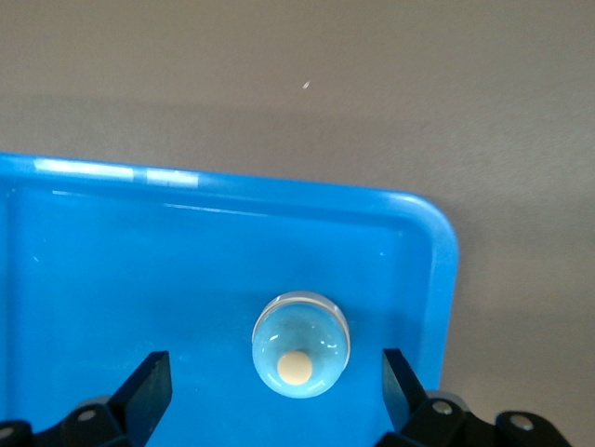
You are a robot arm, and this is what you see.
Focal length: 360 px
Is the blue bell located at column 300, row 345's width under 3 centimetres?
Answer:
no
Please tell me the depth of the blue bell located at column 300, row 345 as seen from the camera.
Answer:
20.7 centimetres or so.
